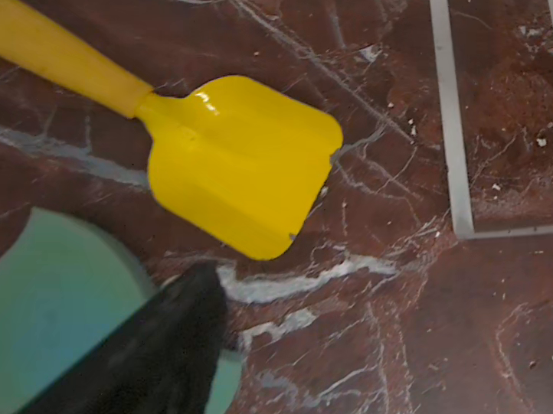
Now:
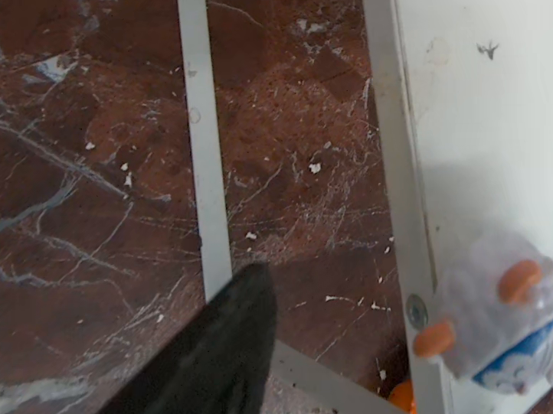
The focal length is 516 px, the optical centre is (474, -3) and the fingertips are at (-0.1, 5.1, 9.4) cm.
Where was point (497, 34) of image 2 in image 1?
out of view
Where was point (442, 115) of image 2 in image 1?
out of view
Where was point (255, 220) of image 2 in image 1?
[498, 175]
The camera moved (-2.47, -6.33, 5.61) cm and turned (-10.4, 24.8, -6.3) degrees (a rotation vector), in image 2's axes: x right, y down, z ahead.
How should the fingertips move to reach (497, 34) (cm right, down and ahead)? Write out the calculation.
In image 1: out of view, so can't triangulate
Depth ≈ 15.6 cm
Right of the camera = (x − centre x) × depth ÷ focal length = (497 − 474) × 15.6 ÷ 516 = 0.7 cm
Down from the camera = (y − centre y) × depth ÷ focal length = (34 − (-3)) × 15.6 ÷ 516 = 1.1 cm
Offset = (right, down, depth) − fingertips = (0.7, 1.1, 15.6) − (-0.1, 5.1, 9.4) = (0.8, -4.0, 6.2) cm
Is that point where the fingertips would close? no
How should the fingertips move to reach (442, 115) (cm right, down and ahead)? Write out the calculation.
In image 1: out of view, so can't triangulate
Depth ≈ 13.6 cm
Right of the camera ≈ -0.9 cm
Down from the camera ≈ 2.9 cm
Offset = (right, down, depth) − fingertips = (-0.9, 2.9, 13.6) − (-0.1, 5.1, 9.4) = (-0.8, -2.2, 4.2) cm
Is that point where the fingertips would close? no
